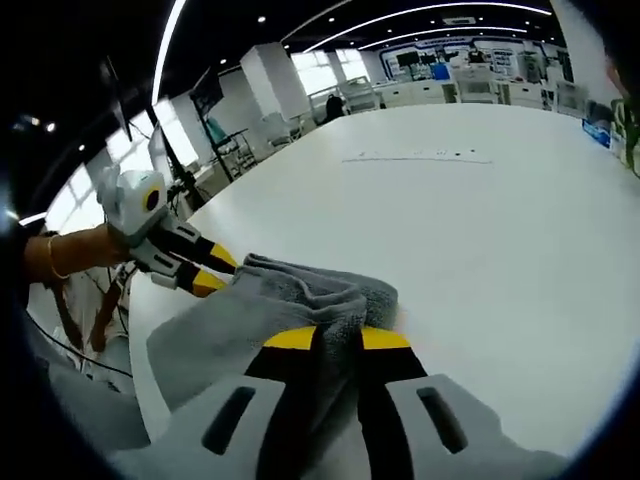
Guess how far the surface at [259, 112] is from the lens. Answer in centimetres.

428.5 cm

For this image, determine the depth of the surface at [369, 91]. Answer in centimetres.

225.5 cm

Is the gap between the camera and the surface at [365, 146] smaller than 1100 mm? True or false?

true

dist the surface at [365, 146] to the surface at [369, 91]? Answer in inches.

96.2 in

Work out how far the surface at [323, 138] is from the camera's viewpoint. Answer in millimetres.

700 mm

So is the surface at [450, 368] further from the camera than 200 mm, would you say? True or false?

false

